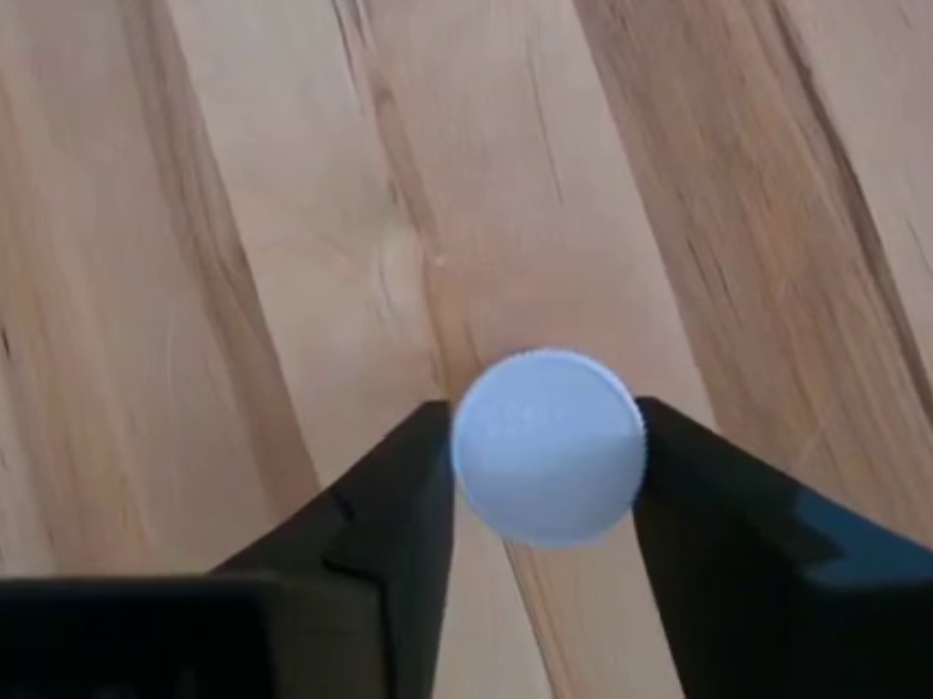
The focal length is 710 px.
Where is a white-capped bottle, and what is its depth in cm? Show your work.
Position in the image: (549, 448)
Endpoints: (548, 348), (548, 547)
Size in pixels = 547 - 348 = 199 px
Physical size ≈ 2.6 cm
Distance = focal length · physical size / size in pixels = 710 · 2.6 / 199 = 9.3 cm
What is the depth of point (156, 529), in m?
0.165
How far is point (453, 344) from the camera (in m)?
0.158
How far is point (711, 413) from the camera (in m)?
0.153
